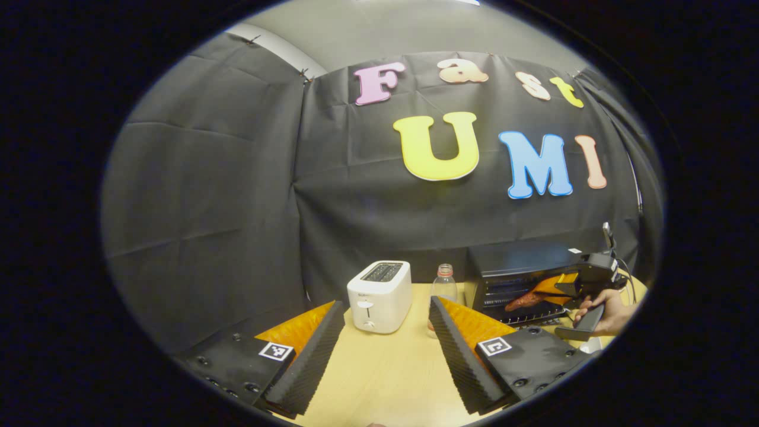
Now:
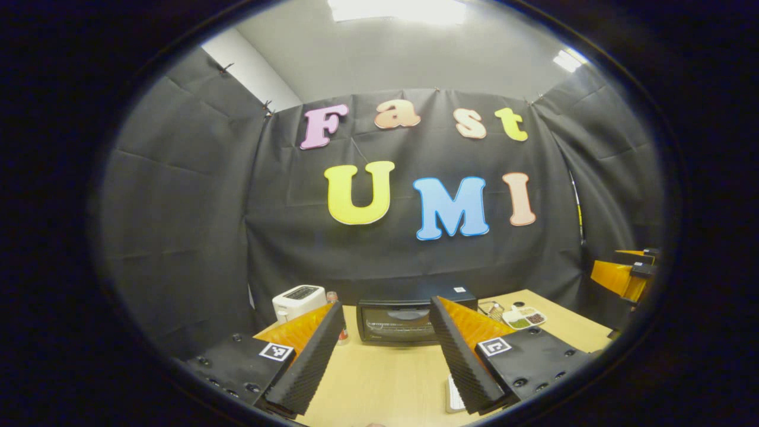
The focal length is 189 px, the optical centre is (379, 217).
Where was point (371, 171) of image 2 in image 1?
[451, 121]
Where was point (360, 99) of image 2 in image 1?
[414, 58]
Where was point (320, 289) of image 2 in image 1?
[405, 265]
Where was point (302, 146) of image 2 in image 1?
[358, 102]
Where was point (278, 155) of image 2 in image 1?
[330, 113]
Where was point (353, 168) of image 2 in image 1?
[429, 119]
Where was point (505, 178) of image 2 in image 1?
[577, 139]
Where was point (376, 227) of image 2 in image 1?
[460, 185]
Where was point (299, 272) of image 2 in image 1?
[368, 246]
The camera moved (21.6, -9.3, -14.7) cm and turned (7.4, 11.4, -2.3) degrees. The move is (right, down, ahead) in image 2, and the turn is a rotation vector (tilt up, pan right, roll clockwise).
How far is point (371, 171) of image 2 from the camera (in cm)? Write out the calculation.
Match in image 1: (451, 121)
Lens distortion: too large to triangulate
Depth by eye ≈ 92.8 cm
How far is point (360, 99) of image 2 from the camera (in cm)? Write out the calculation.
Match in image 1: (414, 58)
Lens distortion: too large to triangulate
Depth by eye ≈ 104.9 cm
